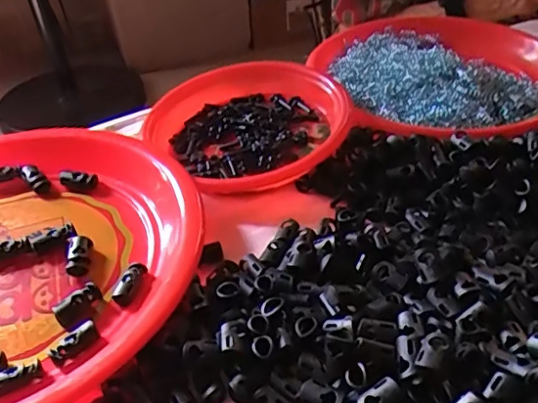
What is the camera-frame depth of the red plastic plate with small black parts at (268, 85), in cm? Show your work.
Edge pixels: (145, 140), (347, 94)
True size across the line of sight ≈ 17.0 cm
Size in pixels = sqrt((347 - 145)^2 + (140 - 94)^2) = 207 px
Focal length ≈ 540 px
Depth = focal length * true size / size in pixels = 540 * 17.0 / 207 = 44.3 cm
